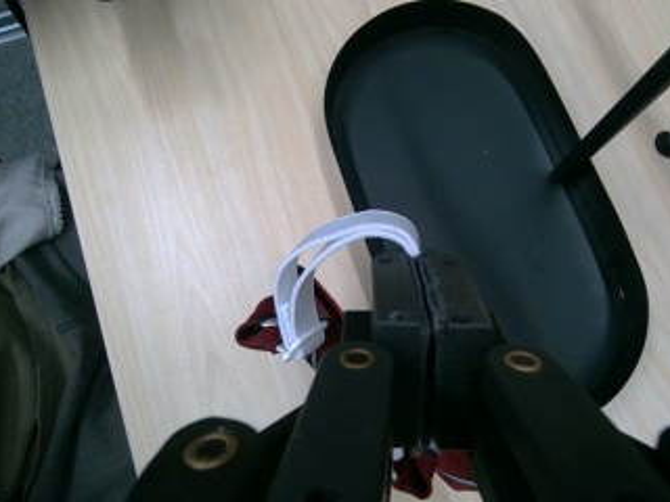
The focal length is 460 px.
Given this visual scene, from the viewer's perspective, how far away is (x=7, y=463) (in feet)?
1.299

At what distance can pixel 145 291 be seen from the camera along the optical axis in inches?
13.07

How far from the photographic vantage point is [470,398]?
0.249 feet

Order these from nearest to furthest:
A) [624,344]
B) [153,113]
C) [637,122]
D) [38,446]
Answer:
[624,344] < [637,122] < [153,113] < [38,446]

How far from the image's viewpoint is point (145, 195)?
34.7cm

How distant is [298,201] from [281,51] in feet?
0.407

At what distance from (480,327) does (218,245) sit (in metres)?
0.280

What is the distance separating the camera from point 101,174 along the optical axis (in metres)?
0.354

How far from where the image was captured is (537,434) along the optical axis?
0.176 ft

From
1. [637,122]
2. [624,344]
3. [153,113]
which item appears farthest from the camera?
[153,113]

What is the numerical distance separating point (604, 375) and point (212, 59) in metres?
0.364

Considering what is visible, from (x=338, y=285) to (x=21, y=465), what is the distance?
321 millimetres

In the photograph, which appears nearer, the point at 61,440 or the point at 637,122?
the point at 637,122

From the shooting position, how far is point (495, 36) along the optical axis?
0.321 m

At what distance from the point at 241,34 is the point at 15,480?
16.28 inches

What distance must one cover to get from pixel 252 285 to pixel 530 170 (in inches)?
8.35

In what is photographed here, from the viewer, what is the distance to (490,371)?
6.7 cm

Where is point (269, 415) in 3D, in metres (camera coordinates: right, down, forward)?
(-0.043, 0.109, 0.305)

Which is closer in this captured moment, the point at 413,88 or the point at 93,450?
the point at 413,88

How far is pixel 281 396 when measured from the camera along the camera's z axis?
30.6cm

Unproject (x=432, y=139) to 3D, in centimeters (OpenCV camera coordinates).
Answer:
(7.1, -8.1, 32.5)

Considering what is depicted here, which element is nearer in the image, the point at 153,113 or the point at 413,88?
the point at 413,88

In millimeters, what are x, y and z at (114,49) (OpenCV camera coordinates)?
(-175, -162, 375)
